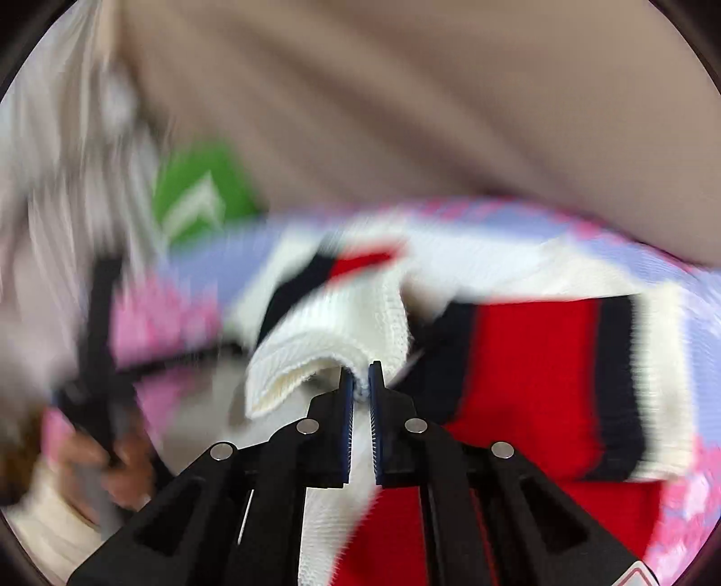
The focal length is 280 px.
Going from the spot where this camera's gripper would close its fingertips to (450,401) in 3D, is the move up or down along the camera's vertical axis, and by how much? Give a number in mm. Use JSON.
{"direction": "down", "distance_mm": 28}

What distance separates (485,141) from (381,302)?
0.207m

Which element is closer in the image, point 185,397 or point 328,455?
point 328,455

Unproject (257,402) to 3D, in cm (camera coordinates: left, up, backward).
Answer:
(6.3, -5.9, -15.2)

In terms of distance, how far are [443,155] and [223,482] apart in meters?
0.326

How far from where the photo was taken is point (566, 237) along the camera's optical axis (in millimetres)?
221

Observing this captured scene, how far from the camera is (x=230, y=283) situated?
352 millimetres

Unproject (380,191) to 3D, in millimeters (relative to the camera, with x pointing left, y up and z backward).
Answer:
(-25, 163, -380)

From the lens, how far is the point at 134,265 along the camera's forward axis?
0.601 metres

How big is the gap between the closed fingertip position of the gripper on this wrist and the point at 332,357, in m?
0.028

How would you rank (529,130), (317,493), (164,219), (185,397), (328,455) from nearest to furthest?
1. (328,455)
2. (317,493)
3. (529,130)
4. (185,397)
5. (164,219)

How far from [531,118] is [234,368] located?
365mm

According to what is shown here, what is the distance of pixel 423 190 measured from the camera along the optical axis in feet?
1.135

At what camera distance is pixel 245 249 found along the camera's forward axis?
0.399m

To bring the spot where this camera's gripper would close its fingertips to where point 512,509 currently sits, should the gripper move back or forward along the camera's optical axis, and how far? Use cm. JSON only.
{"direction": "back", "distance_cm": 8.7}

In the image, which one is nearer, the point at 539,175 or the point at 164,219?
the point at 539,175

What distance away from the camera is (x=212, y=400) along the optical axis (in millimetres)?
216

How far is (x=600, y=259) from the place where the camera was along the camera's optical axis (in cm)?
19.0

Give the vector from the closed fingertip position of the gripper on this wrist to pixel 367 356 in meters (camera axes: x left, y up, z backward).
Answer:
(-0.001, 0.009, -0.014)

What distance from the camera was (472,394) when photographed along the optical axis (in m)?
0.167

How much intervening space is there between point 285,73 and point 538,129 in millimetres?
292

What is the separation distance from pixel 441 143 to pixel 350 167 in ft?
0.509

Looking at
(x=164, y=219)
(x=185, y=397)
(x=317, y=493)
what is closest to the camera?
(x=317, y=493)

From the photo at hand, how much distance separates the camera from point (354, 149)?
34.0cm

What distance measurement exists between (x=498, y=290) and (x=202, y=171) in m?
0.639

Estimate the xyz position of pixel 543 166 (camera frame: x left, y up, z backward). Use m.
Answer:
(-0.181, 0.139, -0.212)

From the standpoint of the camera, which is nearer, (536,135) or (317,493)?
(317,493)
